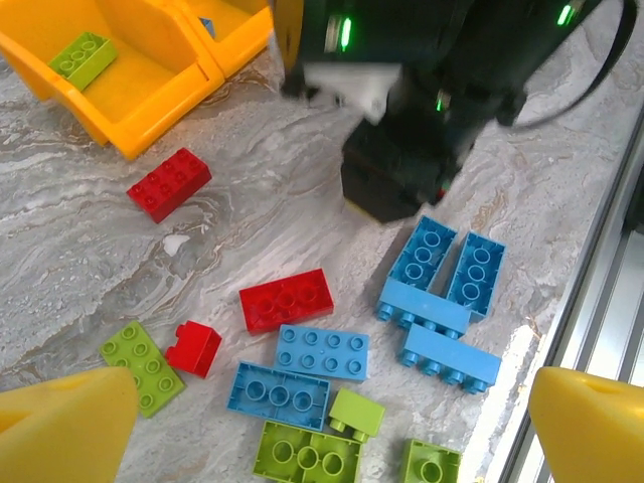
Input: Calculate the distance from the blue bricks at (472, 274) to the surface at (210, 161).
[A] 1161 millimeters [B] 250 millimeters [C] 2504 millimeters [D] 539 millimeters
Output: B
Input: The surface at (442, 398) is how far from the camera?
[A] 281 millimeters [B] 477 millimeters
Output: A
Input: Does the gap between the lens and the blue bricks at (472, 274) exceed 800 millimeters?
[A] Yes [B] No
Output: B
Input: Which lies at the greater depth: the surface at (210, 161) or the surface at (301, 371)?
[A] the surface at (301, 371) [B] the surface at (210, 161)
Output: B
Input: I need to know which of the surface at (263, 73) and the surface at (121, 232) is farther from the camera.
[A] the surface at (263, 73) [B] the surface at (121, 232)
Output: A
Input: What's the distance to the surface at (118, 72) from the camera position?
[A] 268 millimeters [B] 177 millimeters [C] 407 millimeters [D] 116 millimeters
Output: C
